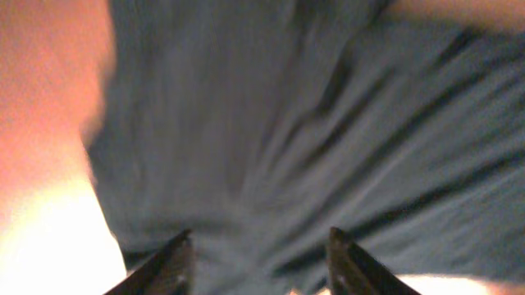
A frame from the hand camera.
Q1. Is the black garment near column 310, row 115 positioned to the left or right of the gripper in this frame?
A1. Right.

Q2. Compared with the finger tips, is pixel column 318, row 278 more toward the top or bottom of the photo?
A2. Bottom.

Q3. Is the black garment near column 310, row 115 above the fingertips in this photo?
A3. Yes.

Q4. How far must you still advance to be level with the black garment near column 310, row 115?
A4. Approximately 16.8 cm.

